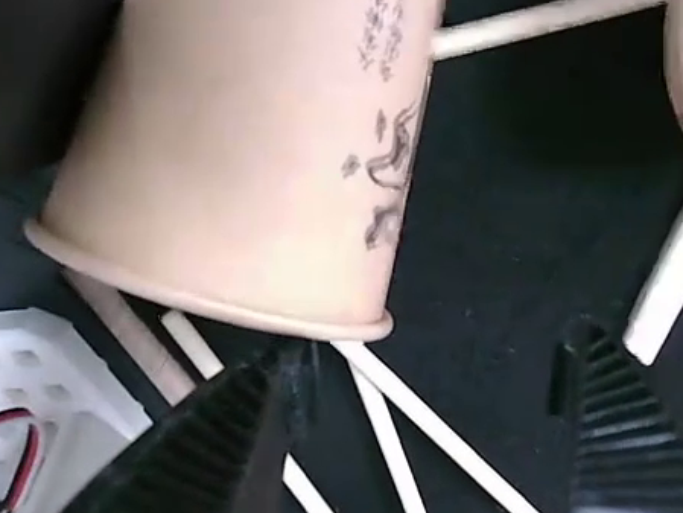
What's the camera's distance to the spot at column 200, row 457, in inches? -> ~3.9 in.
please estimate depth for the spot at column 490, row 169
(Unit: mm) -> ~186 mm.
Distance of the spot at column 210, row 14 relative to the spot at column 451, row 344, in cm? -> ~12.3 cm.
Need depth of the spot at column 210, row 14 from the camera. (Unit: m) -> ~0.110 m.
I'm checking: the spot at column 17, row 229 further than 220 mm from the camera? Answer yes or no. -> No.
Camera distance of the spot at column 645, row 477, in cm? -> ~8.8 cm.
